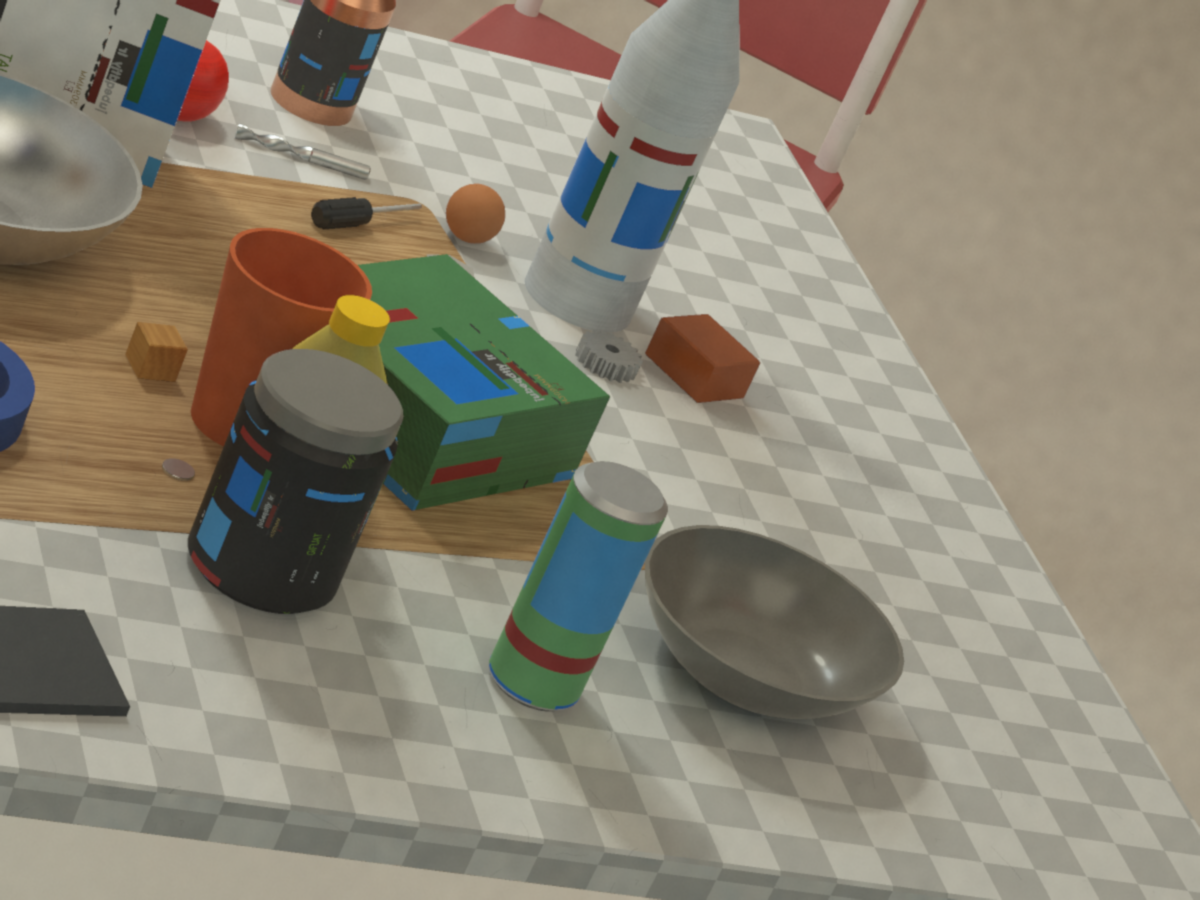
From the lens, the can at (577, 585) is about 175 centimeters away.
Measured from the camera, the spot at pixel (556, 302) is 218 centimeters away.
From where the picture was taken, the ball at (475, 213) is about 220 centimeters away.
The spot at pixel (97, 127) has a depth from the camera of 204 centimeters.
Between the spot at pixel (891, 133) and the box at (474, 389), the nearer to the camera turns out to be the box at (474, 389).
